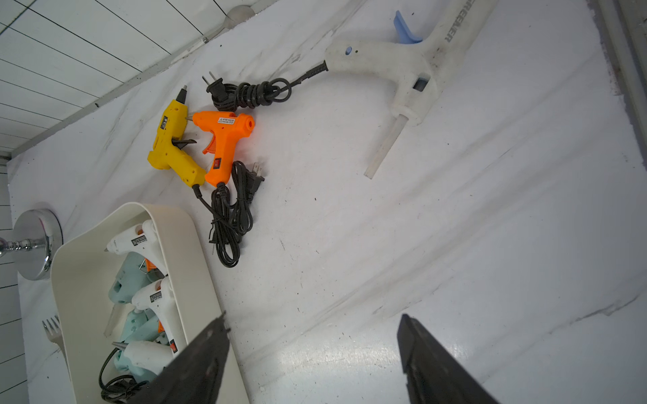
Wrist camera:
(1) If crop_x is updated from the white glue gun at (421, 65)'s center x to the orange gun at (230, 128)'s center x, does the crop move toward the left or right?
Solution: Left
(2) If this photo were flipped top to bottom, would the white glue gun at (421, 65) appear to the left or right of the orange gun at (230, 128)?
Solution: Right
